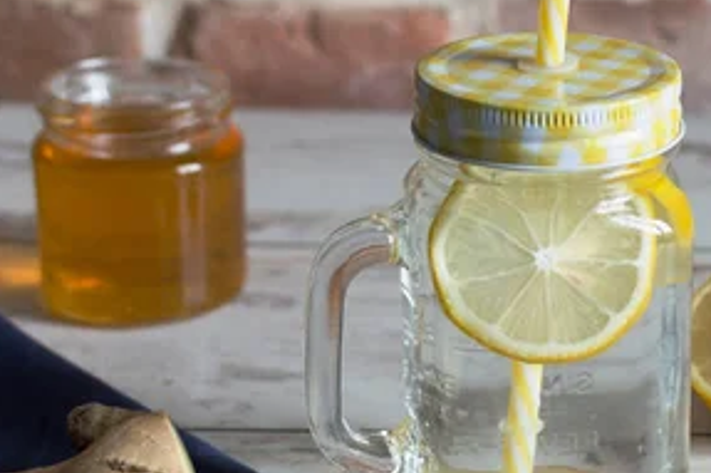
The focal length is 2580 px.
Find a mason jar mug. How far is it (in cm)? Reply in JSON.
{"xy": [526, 308], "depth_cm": 63.7}
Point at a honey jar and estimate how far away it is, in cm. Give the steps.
Pixel: (139, 191)
Opposite edges: (137, 60), (139, 323)
Span in the image = √((139 − 137)² + (323 − 60)²) = 263 px
Actual span ≈ 8.1 cm
Distance = focal length × actual span ÷ span in the image = 2580 × 8.1 ÷ 263 = 79.5 cm
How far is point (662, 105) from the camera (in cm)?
63.3
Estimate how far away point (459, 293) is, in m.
0.637
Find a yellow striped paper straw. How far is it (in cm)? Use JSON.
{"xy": [551, 50], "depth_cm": 64.5}
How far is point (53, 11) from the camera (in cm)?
101.0
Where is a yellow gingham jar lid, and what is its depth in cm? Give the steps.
Pixel: (548, 102)
Opposite edges: (417, 100), (680, 107)
Span in the image = √((680 − 417)² + (107 − 100)²) = 263 px
Actual span ≈ 6.4 cm
Distance = focal length × actual span ÷ span in the image = 2580 × 6.4 ÷ 263 = 62.8 cm
